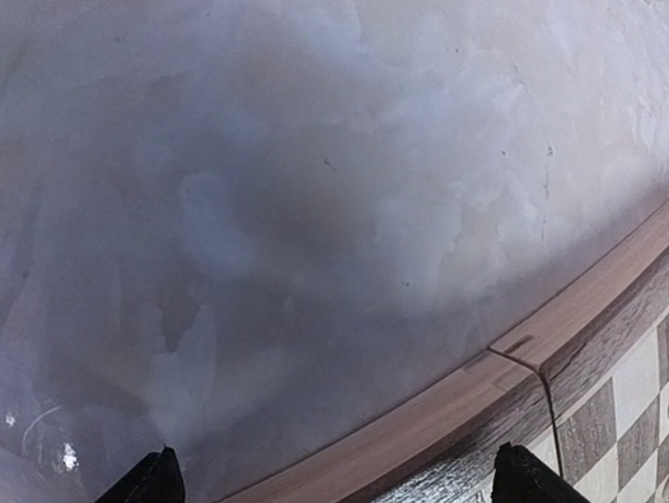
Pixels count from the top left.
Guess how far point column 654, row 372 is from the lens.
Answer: 141 millimetres
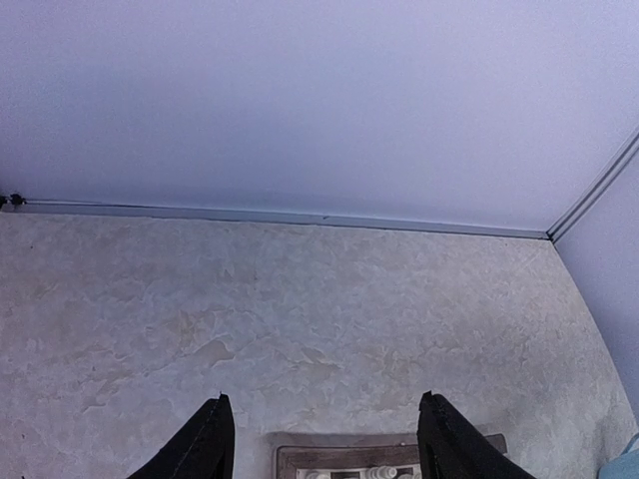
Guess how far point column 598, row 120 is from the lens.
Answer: 513 millimetres
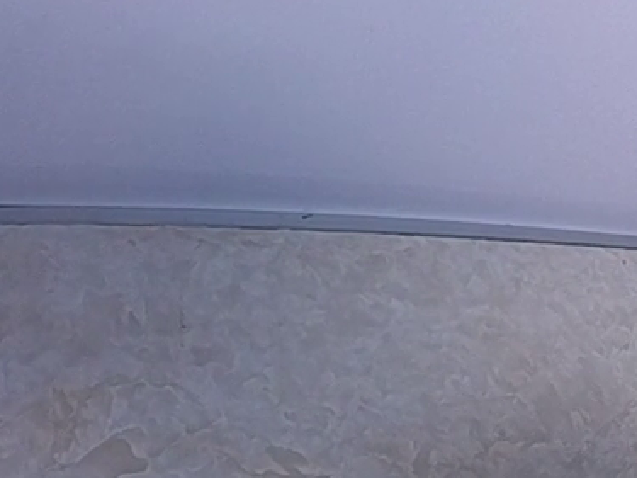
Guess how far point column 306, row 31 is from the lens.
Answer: 419 millimetres
